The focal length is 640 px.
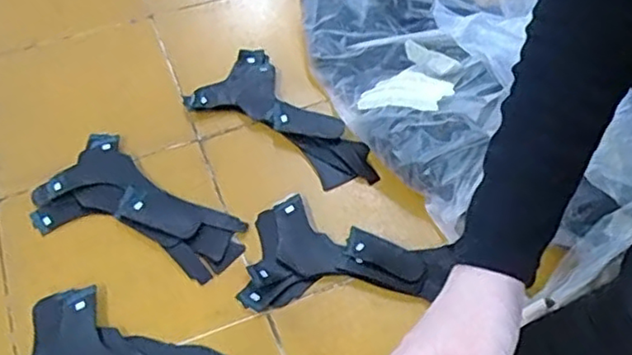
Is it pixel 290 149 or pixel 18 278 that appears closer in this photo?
pixel 18 278

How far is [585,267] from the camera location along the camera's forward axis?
496 mm

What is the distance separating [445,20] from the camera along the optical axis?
610 mm

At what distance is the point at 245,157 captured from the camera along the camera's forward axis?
0.628 m

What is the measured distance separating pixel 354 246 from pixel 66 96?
356 mm

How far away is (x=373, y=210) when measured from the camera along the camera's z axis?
591 millimetres

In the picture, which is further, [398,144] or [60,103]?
[60,103]

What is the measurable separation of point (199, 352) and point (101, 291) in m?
0.103

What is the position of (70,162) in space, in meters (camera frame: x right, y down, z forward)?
(-0.239, -0.015, 0.622)

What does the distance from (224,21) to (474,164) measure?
34.3 centimetres

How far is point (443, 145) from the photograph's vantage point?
0.568 metres

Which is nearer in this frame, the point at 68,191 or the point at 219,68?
the point at 68,191

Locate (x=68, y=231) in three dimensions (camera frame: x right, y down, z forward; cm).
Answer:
(-22.3, 4.9, 57.7)

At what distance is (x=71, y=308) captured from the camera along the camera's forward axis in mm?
531

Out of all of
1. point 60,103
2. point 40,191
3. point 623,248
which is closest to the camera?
point 623,248

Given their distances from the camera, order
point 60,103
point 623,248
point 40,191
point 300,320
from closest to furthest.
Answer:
point 623,248
point 300,320
point 40,191
point 60,103

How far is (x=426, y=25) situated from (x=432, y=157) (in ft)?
0.559

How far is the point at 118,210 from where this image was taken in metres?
0.584

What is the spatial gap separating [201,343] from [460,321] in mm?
254

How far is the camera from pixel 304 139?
0.631 meters

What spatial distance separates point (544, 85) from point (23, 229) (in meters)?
0.461

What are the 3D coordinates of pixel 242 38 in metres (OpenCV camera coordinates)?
(-0.082, -0.155, 0.712)

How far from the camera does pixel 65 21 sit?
0.727 m
